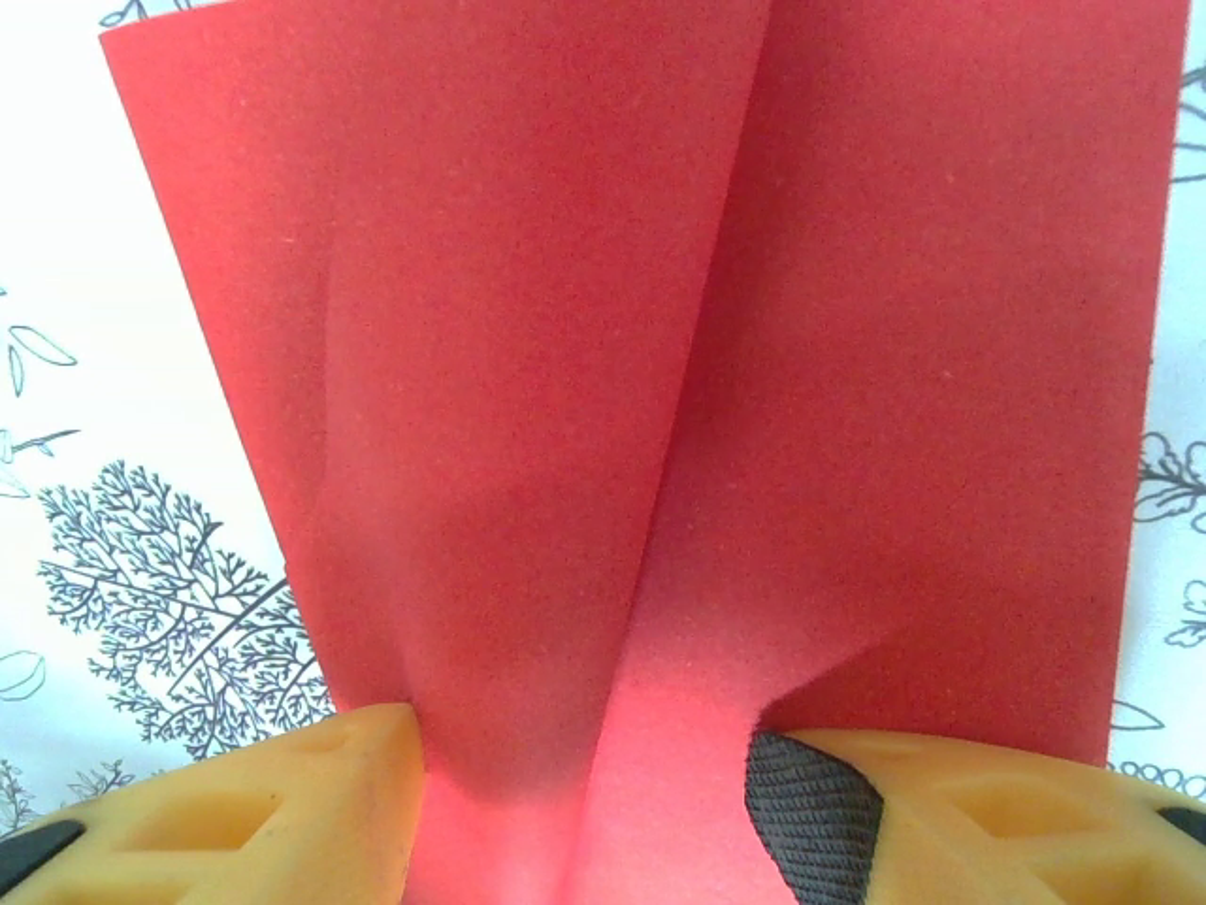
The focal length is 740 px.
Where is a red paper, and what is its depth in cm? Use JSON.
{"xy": [441, 212], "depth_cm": 6.1}
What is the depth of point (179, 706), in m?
0.103
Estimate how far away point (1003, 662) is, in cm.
6.6
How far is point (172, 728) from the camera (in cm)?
10.6
